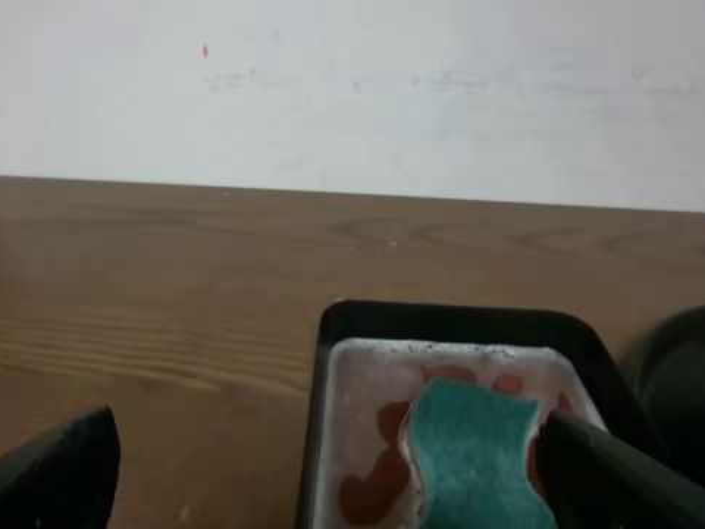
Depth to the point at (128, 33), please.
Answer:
~510 millimetres
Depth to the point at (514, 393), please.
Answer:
~315 millimetres
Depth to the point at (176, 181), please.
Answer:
~602 millimetres
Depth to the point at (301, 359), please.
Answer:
~345 millimetres
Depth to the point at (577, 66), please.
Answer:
~517 millimetres
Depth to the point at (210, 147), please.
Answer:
~575 millimetres
